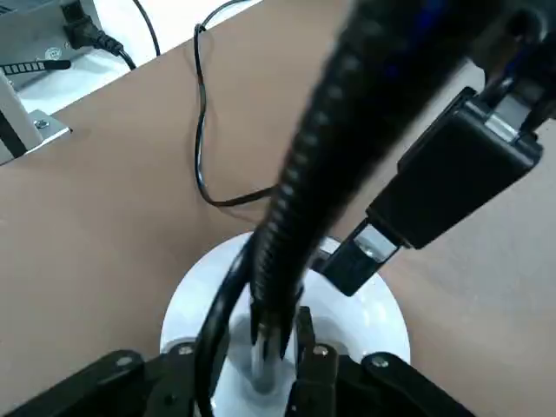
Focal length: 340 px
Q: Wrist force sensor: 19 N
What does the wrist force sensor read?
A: 19 N
Q: Which has the lower depth value, point (35, 137) or point (411, 338)? Use a full sentence.
A: Between point (35, 137) and point (411, 338), the lens is nearest to point (411, 338).
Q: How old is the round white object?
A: Can't tell from the photo.
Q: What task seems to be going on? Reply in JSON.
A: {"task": "reaching toward a round white object on a brown surface"}
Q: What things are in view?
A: A round white object, a black ribbed tube, black gripper parts, black cables and some grey equipment are on or above a brown surface.
